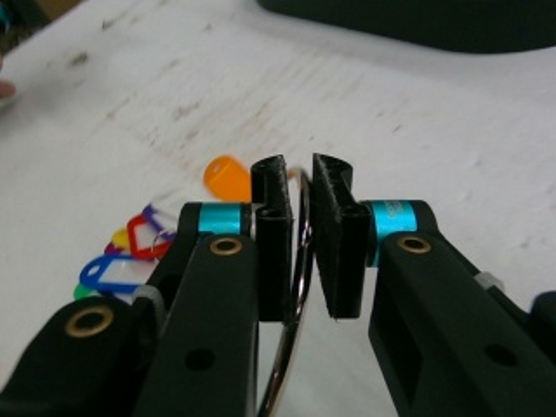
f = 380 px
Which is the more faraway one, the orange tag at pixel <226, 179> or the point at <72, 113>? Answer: The point at <72, 113>.
